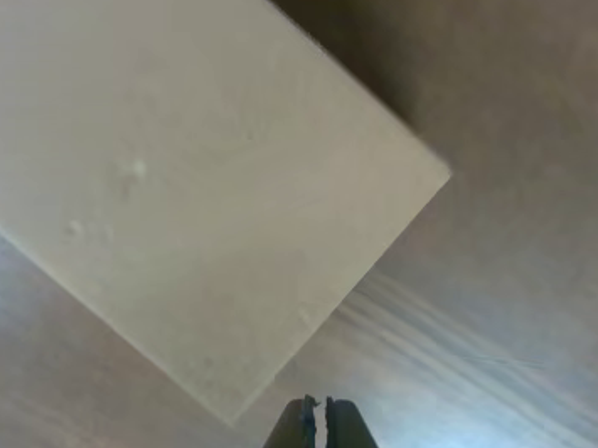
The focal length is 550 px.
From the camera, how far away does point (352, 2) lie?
1.006 ft

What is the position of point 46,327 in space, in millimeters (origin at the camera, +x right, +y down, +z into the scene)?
(-159, 66, 351)

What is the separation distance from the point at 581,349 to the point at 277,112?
242mm

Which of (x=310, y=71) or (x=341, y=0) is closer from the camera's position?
(x=310, y=71)

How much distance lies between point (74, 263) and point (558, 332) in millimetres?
273

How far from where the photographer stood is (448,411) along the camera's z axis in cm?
33.8

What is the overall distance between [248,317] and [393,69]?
17.3cm

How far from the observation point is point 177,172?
0.705ft

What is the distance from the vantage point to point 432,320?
0.330 m

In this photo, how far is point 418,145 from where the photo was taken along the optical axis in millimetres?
218

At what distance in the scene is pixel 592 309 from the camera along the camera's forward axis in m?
0.320

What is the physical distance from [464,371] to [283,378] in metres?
0.112

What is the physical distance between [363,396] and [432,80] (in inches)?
7.74

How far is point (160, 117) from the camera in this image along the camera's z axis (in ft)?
0.707

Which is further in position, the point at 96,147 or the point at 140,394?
the point at 140,394

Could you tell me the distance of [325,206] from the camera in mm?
223

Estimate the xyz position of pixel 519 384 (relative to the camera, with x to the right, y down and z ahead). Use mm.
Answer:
(137, 100, 331)

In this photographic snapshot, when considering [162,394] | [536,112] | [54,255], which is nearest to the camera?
[54,255]

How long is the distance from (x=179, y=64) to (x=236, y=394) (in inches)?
5.19

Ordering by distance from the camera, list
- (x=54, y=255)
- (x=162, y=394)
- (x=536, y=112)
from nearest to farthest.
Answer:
(x=54, y=255), (x=536, y=112), (x=162, y=394)

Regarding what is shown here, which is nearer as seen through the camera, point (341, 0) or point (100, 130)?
point (100, 130)

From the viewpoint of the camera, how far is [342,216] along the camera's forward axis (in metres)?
0.222

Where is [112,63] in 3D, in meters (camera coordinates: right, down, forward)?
(-0.072, -0.062, 0.215)
